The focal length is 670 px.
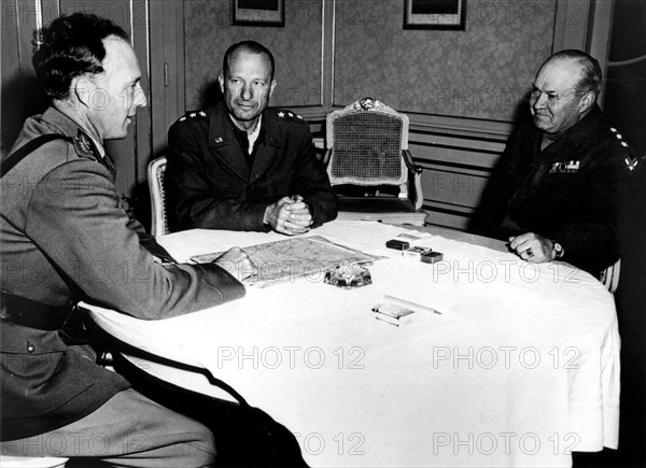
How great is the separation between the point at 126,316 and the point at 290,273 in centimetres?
52

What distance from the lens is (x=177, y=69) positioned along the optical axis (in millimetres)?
5027

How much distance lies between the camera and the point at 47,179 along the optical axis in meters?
1.55

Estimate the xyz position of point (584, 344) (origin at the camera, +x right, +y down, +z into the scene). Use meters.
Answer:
(0.63, 0.27, 1.61)

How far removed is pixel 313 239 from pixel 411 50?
12.0ft

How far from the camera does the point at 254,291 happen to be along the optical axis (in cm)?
187

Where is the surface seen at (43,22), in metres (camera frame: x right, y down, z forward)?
(-1.76, -1.34, 4.22)

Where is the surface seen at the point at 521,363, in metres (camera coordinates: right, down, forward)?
(0.44, 0.29, 1.50)

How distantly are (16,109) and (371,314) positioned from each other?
11.0 ft

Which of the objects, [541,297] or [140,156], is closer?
[541,297]

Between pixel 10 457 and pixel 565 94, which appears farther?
pixel 565 94

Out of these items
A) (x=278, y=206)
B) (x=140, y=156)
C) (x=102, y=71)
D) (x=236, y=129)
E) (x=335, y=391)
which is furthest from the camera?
(x=140, y=156)

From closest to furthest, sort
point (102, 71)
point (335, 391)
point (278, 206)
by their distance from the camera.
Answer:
point (335, 391) → point (102, 71) → point (278, 206)

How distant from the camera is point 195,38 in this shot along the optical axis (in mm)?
5102

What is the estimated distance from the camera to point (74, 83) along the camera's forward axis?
1.72m

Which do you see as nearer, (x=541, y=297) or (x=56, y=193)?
(x=56, y=193)

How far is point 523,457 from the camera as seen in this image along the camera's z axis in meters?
1.44

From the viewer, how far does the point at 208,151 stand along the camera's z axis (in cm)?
311

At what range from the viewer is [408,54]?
5688 mm

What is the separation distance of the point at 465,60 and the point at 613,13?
3.99 feet

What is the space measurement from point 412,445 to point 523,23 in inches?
170

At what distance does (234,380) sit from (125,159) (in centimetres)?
373

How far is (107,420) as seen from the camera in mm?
1659
